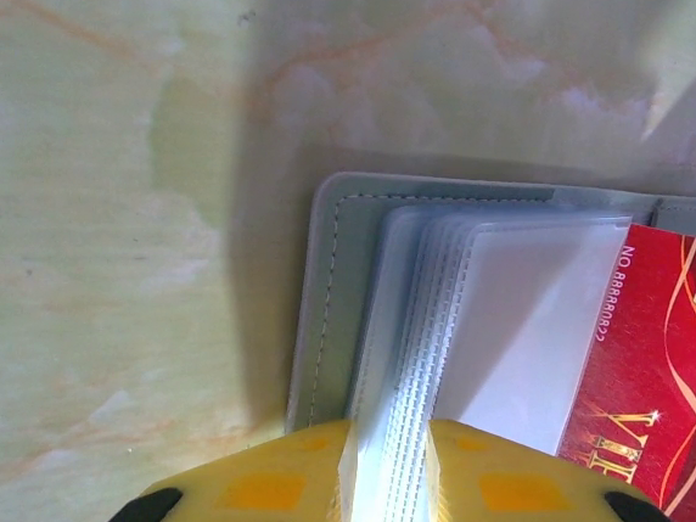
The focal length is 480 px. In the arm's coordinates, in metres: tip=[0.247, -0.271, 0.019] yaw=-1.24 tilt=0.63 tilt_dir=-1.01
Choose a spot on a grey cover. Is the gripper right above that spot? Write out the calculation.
Grey cover: pixel (325, 288)
Where the gripper would land: (389, 413)
Offset right in the picture ≈ -0.011 m
Offset up in the picture ≈ 0.028 m
Picture right, in the arm's axes = (cos(yaw), sin(yaw)) = (cos(-1.24), sin(-1.24)) = (0.325, -0.946)
Picture up, in the arm's axes = (-sin(yaw), cos(yaw)) = (0.946, 0.325)
Move = offset right × picture right + offset up × picture up = -0.011 × (0.325, -0.946) + 0.028 × (0.946, 0.325) = (0.023, 0.020) m
Goal = tip + move = (0.247, -0.271) + (0.023, 0.020) = (0.270, -0.251) m
Distance to move = √(0.023² + 0.020²) = 0.030 m
Lined up (within 0.02 m)? 0.030 ≥ 0.02, so no
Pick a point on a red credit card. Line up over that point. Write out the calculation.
Red credit card: pixel (677, 387)
Where the gripper would land: (389, 413)
Offset right in the picture ≈ 0.077 m
Offset up in the picture ≈ -0.013 m (measured in the arm's xy plane; from this camera angle, the point appears above the landing spot)
Picture right, in the arm's axes = (cos(yaw), sin(yaw)) = (cos(-1.24), sin(-1.24)) = (0.325, -0.946)
Picture up, in the arm's axes = (-sin(yaw), cos(yaw)) = (0.946, 0.325)
Move = offset right × picture right + offset up × picture up = 0.077 × (0.325, -0.946) + (-0.013) × (0.946, 0.325) = (0.013, -0.077) m
Goal = tip + move = (0.247, -0.271) + (0.013, -0.077) = (0.260, -0.348) m
Distance to move = √(0.013² + (-0.077)²) = 0.078 m
Lined up before moving (within 0.02 m)? 0.078 ≥ 0.02, so no
